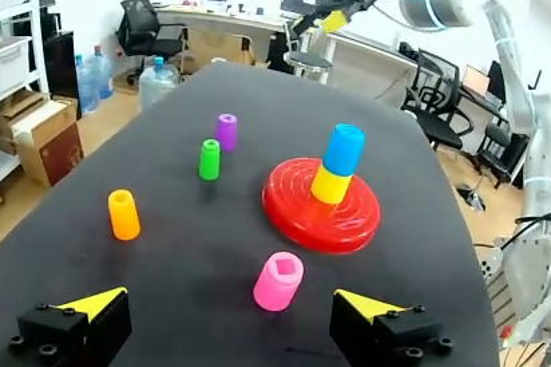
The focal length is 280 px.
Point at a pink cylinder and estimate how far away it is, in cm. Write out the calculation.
Position in the image: (278, 281)
Edges: (259, 273), (296, 290)
Apparent span = √((296 - 259)² + (290 - 273)²) = 41 px
Actual span ≈ 3.7 cm
Depth = focal length × actual span / apparent span = 280 × 3.7 / 41 = 25.3 cm
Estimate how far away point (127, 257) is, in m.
0.291
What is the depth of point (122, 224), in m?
0.294
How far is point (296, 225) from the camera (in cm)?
33.6
